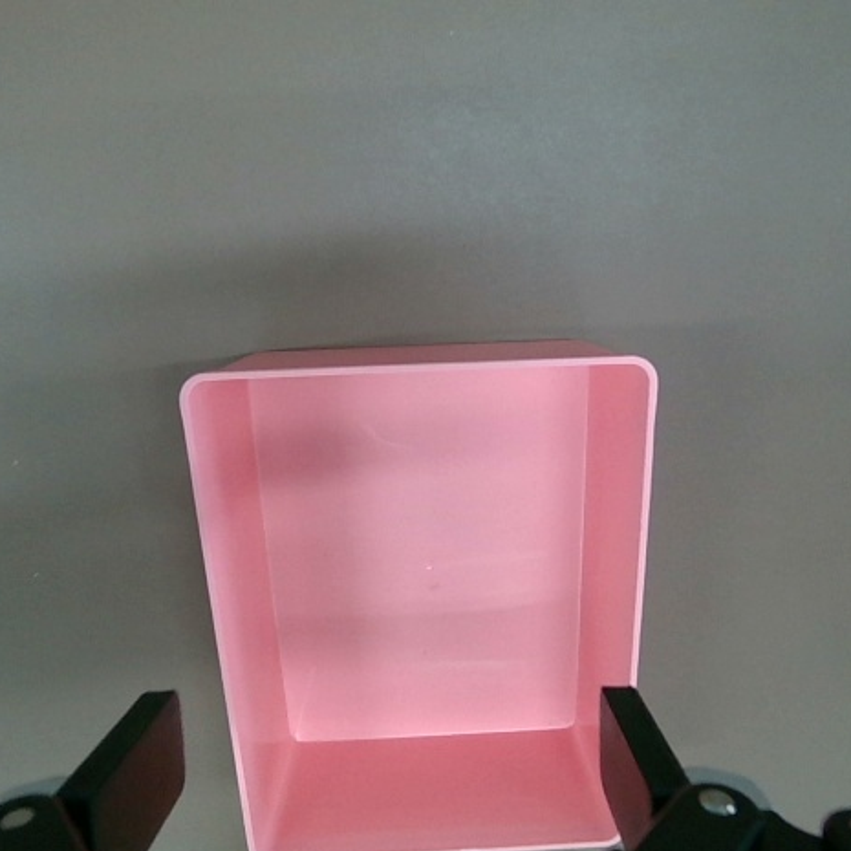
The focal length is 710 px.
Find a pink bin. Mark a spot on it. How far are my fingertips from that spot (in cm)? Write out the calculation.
Where the fingertips would meet: pixel (391, 700), depth ≈ 16.4 cm
Pink bin: pixel (423, 513), depth ≈ 48.2 cm
Forward = object depth − fingertip depth = 48.2 − 16.4 = 31.8 cm
Right of the fingertips ≈ 0.1 cm
Down from the fingertips ≈ -1.1 cm
Total distance = √(forward² + right² + down²) = √(31.8² + 0.1² + (-1.1)²) = 31.8 cm
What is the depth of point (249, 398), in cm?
45.3
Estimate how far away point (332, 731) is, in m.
0.538
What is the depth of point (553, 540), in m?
0.491
